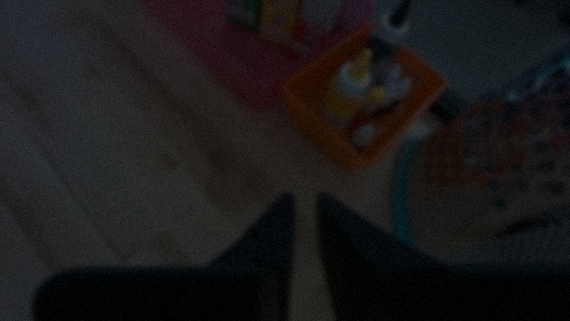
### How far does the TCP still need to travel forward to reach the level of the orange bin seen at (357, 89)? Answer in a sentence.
The approach-axis offset between the TCP and the orange bin seen at (357, 89) is 5.7 in.

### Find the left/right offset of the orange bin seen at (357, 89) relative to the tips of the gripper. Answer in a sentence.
The lateral offset of the orange bin seen at (357, 89) from the gripper fingertips is 1.9 in right.

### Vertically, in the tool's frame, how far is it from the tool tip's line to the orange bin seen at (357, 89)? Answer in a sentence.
The gripper-frame vertical offset from the gripper line to the orange bin seen at (357, 89) comes out to 1.0 in up.

